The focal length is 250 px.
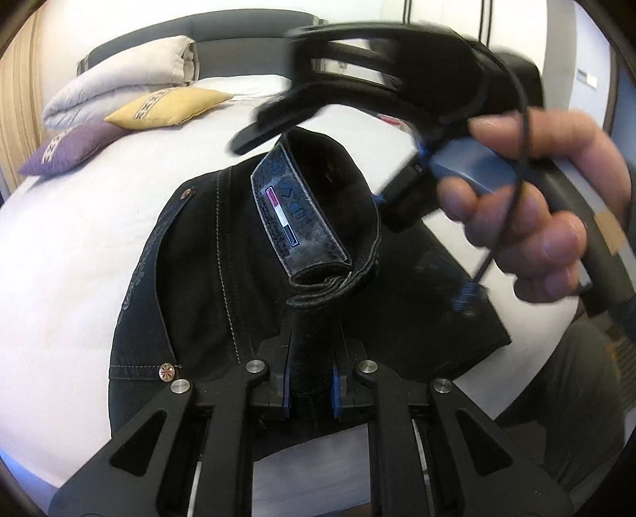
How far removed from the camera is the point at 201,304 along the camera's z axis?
16.9cm

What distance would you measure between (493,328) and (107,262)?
1.527 feet

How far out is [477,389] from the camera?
0.573ft

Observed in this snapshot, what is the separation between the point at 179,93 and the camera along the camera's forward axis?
0.70 m

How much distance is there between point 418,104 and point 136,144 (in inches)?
32.54

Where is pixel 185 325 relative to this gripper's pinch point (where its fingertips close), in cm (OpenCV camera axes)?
(-9.0, 1.1, 2.9)

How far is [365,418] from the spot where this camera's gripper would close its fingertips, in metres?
0.07

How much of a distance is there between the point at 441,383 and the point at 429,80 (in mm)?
112

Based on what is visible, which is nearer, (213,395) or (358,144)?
(213,395)

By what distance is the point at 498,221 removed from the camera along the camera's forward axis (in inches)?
3.40

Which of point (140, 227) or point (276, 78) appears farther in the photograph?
point (276, 78)

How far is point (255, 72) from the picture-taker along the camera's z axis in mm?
1428

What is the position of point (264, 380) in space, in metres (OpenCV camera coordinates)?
(-0.015, 0.039, 0.073)

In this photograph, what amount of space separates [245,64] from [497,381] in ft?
6.81

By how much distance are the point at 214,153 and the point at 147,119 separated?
422 millimetres

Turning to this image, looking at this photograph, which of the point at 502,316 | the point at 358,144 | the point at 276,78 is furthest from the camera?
the point at 276,78

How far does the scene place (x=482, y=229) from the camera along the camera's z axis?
0.322 feet

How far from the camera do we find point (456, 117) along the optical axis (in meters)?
0.08

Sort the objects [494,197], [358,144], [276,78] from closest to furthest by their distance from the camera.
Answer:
[494,197], [358,144], [276,78]

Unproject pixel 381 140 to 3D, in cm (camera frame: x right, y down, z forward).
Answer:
(21.4, -36.0, 66.2)

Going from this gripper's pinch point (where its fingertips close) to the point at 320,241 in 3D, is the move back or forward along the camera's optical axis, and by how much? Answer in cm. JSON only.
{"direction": "back", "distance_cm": 4.1}

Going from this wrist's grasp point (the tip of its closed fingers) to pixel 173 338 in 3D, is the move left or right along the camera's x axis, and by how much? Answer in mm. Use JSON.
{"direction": "left", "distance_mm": 98}

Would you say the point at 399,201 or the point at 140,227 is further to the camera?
the point at 140,227

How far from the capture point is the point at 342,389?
7.0cm

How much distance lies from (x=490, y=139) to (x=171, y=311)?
221 mm

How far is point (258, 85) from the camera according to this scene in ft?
4.05

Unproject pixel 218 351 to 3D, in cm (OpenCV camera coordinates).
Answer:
(-6.4, 6.2, 15.6)
